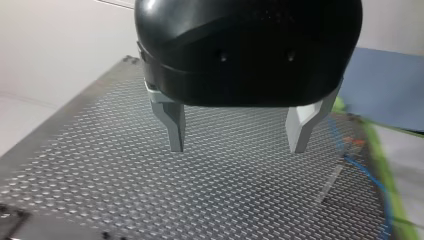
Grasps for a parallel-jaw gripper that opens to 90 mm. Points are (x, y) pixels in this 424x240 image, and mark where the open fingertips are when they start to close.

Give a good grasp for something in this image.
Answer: [[328, 166], [345, 173]]

